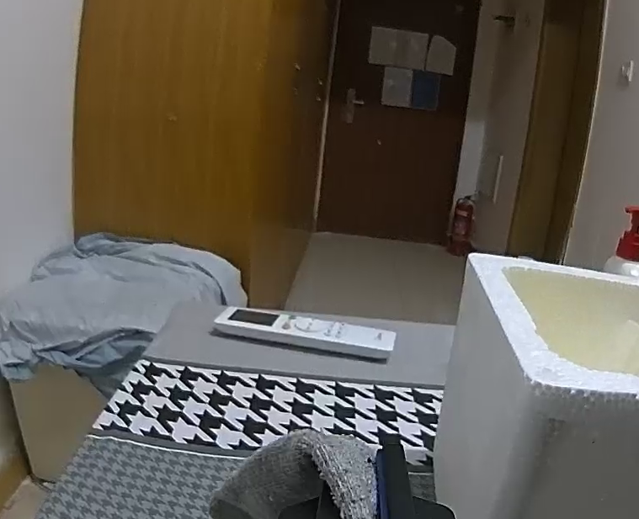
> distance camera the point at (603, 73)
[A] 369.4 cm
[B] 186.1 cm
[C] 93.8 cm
[B] 186.1 cm
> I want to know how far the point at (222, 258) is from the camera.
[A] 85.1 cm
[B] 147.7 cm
[B] 147.7 cm
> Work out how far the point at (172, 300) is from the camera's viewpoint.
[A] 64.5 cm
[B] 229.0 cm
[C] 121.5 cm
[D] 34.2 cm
[C] 121.5 cm
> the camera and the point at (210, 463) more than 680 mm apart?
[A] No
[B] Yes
[A] No
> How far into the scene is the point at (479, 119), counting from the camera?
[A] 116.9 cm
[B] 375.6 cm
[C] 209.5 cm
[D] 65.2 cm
[B] 375.6 cm
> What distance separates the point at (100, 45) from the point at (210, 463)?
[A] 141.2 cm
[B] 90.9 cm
[A] 141.2 cm
